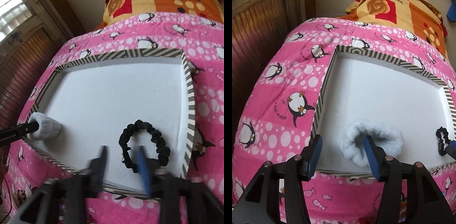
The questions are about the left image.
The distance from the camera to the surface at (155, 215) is 96 mm.
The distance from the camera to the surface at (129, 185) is 128 mm.
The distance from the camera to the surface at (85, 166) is 165 mm.
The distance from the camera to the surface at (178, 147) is 126 mm.
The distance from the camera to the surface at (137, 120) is 153 mm.
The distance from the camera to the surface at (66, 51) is 405 mm.
